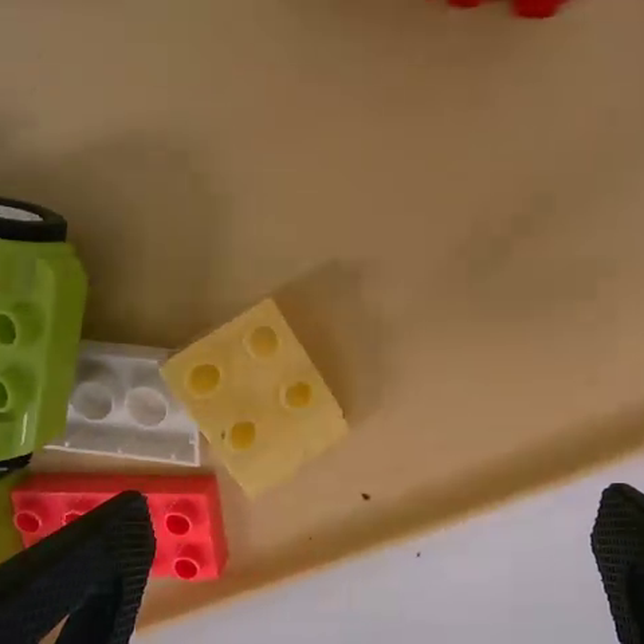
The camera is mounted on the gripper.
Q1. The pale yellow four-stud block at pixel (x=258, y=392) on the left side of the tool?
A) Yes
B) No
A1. A)

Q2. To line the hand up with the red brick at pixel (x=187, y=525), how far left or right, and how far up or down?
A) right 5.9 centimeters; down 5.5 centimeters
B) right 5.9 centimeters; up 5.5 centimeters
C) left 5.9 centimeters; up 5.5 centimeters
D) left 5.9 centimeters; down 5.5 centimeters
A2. D)

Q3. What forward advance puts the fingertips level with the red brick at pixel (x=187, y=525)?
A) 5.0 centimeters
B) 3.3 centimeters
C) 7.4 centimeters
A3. A)

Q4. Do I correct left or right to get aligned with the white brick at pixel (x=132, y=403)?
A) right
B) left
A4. B)

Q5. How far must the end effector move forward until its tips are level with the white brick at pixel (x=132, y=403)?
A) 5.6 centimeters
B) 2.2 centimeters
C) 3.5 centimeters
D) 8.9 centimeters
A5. A)

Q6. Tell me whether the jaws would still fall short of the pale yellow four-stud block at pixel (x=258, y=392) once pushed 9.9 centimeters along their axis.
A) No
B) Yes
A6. A)

